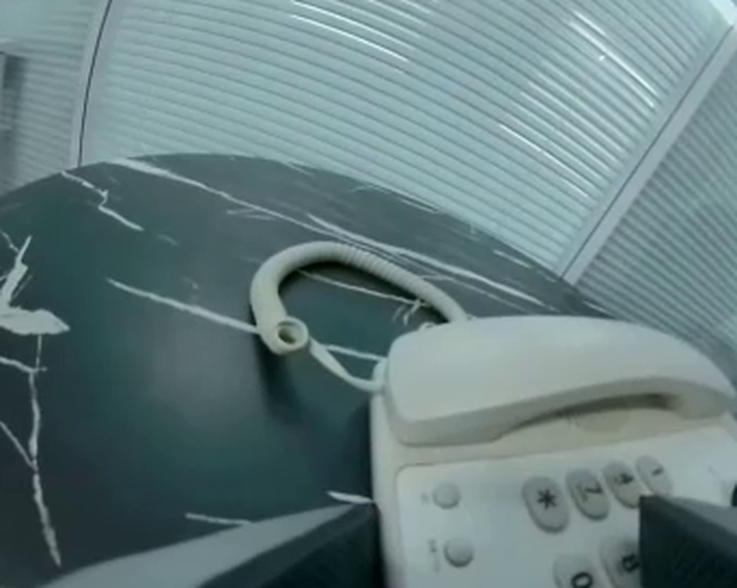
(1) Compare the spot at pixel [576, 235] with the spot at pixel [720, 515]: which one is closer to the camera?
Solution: Comparing how far the spot at pixel [576, 235] and the spot at pixel [720, 515] are from the camera, the nearer is the spot at pixel [720, 515].
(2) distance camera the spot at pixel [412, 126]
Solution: From the viewpoint of this photo, the spot at pixel [412, 126] is 21.1 inches away.
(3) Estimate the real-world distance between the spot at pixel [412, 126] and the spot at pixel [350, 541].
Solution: The actual distance between the spot at pixel [412, 126] and the spot at pixel [350, 541] is close to 23.0 inches.
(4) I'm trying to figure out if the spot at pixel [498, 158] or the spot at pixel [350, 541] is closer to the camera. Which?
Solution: Of the spot at pixel [498, 158] and the spot at pixel [350, 541], the one in front from the camera's view is the spot at pixel [350, 541].
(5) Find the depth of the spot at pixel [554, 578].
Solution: In camera coordinates, the spot at pixel [554, 578] has a depth of 2.1 inches.
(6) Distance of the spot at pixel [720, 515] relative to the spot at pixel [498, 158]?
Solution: Going straight from the spot at pixel [498, 158] to the spot at pixel [720, 515] covers 23.2 inches.
